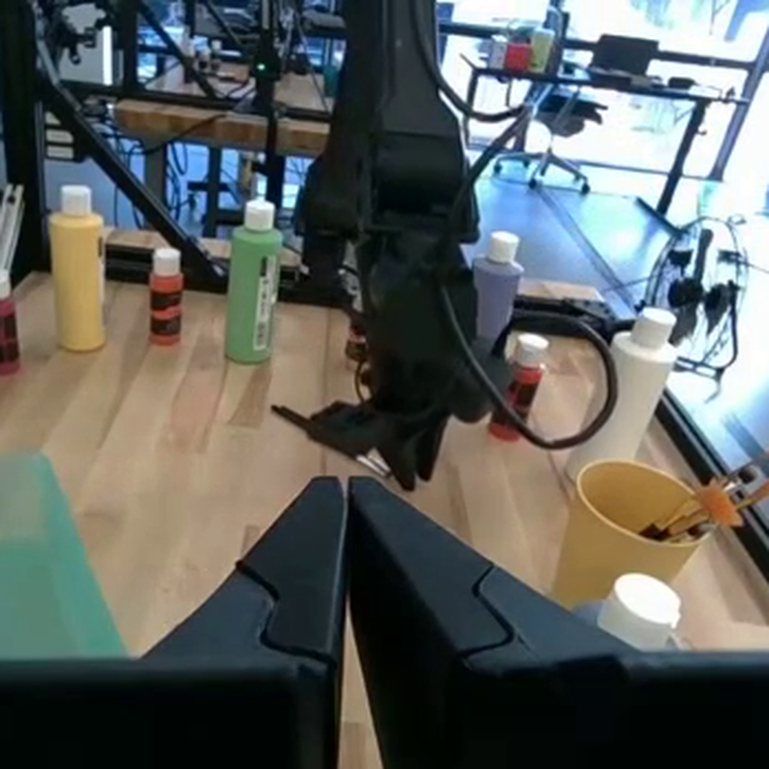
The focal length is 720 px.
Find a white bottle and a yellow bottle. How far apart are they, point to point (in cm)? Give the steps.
White bottle: at (640, 615), depth ≈ 36.8 cm
Yellow bottle: at (78, 228), depth ≈ 66.4 cm
Offset in the image plane ≈ 46.3 cm
Depth offset = 66.4 − 36.8 = 29.6 cm
Total distance = √(offset in the image plane² + depth offset²) = √(46.3² + 29.6²) = 55.0 cm
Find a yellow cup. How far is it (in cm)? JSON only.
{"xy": [631, 494], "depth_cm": 47.7}
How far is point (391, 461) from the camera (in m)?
0.58
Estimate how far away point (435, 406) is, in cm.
52.3
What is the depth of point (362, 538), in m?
0.09
